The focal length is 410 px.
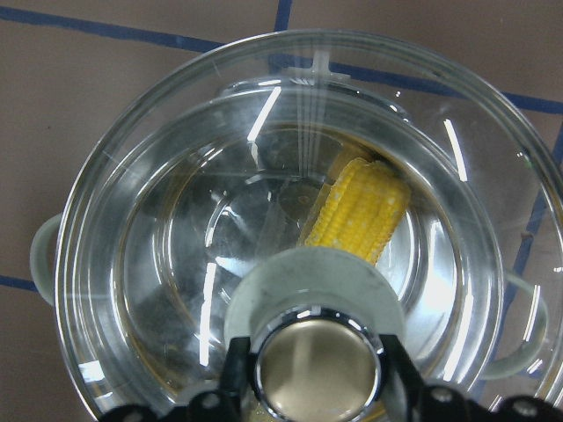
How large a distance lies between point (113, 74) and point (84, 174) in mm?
183

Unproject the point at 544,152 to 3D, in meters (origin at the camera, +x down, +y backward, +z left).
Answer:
(-0.025, -0.185, -0.117)

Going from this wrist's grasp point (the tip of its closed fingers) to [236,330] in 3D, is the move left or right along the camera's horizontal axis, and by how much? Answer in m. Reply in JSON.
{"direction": "left", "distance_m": 0.031}

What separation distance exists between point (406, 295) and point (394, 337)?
160 mm

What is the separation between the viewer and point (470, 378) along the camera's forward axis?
23.6cm

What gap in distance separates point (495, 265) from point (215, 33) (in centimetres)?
26.2

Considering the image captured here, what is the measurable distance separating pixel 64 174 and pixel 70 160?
0.01m

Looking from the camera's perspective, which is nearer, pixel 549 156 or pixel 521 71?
pixel 549 156

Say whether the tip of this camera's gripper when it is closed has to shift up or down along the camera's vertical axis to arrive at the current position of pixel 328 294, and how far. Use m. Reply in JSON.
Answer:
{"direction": "up", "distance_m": 0.027}

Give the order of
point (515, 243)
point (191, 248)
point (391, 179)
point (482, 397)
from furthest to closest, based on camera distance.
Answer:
point (482, 397)
point (515, 243)
point (191, 248)
point (391, 179)

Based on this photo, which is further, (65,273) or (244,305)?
(65,273)

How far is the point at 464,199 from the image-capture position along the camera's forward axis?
0.21 metres

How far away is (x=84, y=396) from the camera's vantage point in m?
0.20

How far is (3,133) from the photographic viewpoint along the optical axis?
350mm

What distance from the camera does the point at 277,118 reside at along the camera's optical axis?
210 mm

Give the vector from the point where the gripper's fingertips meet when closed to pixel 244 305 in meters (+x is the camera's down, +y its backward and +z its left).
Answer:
(-0.022, -0.001, 0.027)

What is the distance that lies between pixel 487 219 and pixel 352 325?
4.54 inches

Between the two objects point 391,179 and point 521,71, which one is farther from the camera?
point 521,71

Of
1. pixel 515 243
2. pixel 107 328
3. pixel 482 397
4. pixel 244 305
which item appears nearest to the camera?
pixel 244 305

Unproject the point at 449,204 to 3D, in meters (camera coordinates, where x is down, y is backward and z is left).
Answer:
(-0.002, -0.222, -0.089)

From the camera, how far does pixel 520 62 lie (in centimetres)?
31.8

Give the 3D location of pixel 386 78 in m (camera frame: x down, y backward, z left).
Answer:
(-0.104, -0.325, -0.080)

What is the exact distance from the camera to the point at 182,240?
276mm

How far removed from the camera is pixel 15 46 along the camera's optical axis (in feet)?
1.09

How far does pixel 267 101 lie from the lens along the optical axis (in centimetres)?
20.0

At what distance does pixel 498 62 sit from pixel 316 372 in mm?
295

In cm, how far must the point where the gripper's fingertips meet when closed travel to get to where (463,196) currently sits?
11.8
